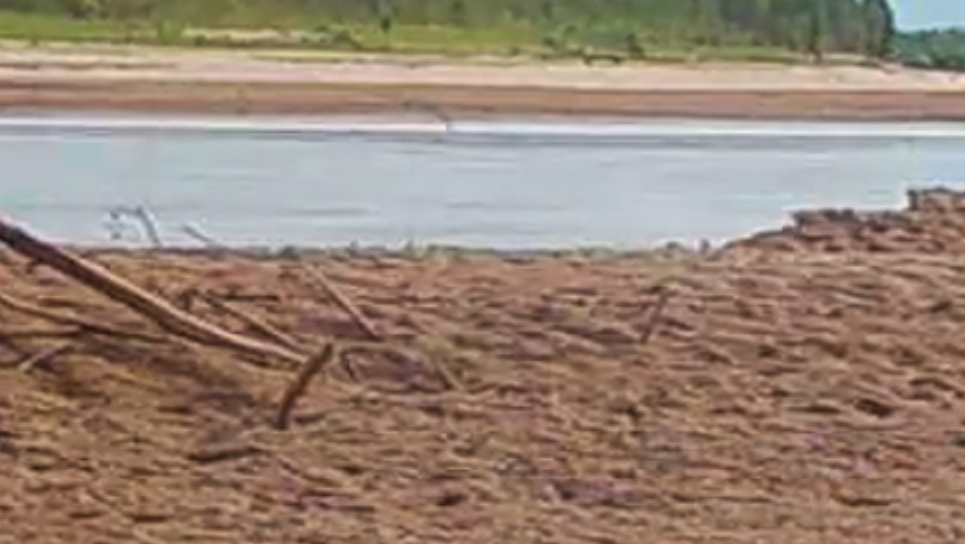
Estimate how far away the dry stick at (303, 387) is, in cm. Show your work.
Edge pixels: (335, 340), (275, 426)
Real size: about 38.0 cm
Size in pixels = sqrt((335 - 275)^2 + (426 - 340)^2) = 105 px
Focal length: about 4130 px
Distance from the camera = focal length * real size / size in pixels = 4130 * 38.0 / 105 = 1494.7 cm
